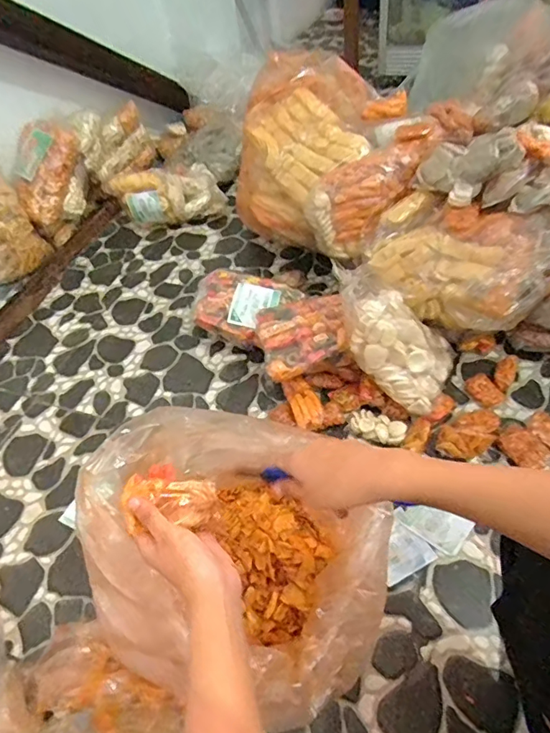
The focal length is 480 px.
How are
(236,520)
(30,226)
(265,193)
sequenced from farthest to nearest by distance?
(30,226)
(265,193)
(236,520)

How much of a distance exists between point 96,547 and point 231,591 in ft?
0.77

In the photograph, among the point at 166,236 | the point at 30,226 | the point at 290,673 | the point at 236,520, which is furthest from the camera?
the point at 166,236

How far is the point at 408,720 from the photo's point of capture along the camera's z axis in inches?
23.36

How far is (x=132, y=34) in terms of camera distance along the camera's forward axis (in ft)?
4.75

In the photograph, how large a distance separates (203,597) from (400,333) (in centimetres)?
54.5

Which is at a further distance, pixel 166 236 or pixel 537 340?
pixel 166 236

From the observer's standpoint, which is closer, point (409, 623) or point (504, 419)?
point (409, 623)

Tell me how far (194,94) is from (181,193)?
0.40 meters

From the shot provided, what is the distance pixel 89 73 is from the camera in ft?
4.08

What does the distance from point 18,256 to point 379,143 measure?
0.86 metres

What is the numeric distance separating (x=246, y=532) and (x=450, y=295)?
0.52m

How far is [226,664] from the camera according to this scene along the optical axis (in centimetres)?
33.3

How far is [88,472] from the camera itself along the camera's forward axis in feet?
2.03

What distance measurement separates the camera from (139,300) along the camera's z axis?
3.712 ft

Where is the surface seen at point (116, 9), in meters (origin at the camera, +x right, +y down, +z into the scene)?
(-0.476, -1.076, 1.450)

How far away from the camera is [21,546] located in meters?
0.79

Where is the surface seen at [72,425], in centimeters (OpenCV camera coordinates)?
(-39.1, 11.4, 93.1)

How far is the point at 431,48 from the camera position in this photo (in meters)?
1.14

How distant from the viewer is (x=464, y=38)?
1047 millimetres

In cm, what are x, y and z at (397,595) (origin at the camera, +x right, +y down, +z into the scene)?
(17.3, 32.4, 68.2)

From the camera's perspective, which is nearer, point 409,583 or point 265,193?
point 409,583

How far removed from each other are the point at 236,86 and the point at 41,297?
80.3 centimetres
